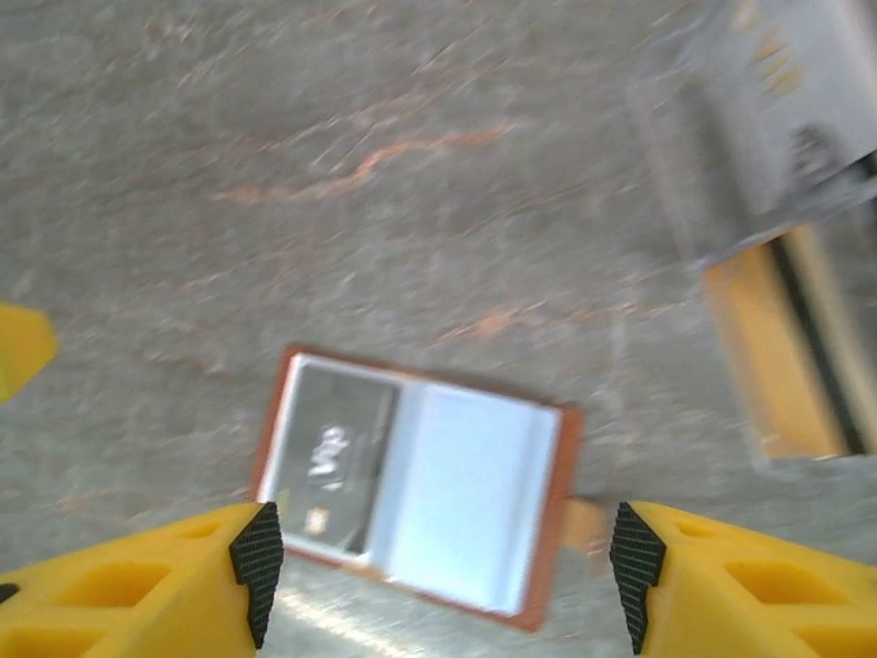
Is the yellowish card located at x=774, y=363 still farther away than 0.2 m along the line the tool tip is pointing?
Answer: No.
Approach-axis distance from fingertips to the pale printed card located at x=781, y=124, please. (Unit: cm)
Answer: 15 cm.
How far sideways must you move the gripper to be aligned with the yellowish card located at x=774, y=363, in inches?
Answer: Right by 5 in.
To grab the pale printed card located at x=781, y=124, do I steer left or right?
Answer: Right.
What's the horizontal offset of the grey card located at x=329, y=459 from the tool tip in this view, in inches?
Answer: Left by 2 in.
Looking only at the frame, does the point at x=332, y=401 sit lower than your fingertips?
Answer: No.
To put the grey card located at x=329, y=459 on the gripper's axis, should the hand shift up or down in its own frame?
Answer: Down.
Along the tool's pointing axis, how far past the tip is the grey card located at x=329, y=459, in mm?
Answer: 144 mm.
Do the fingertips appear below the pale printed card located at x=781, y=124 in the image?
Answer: Yes.
